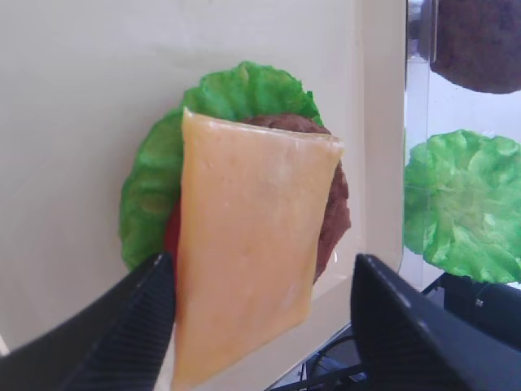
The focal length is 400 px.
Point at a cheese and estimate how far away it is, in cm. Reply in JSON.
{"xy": [248, 245], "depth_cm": 13.1}
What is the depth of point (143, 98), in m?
0.164
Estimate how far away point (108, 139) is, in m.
0.159
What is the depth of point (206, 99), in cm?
15.5
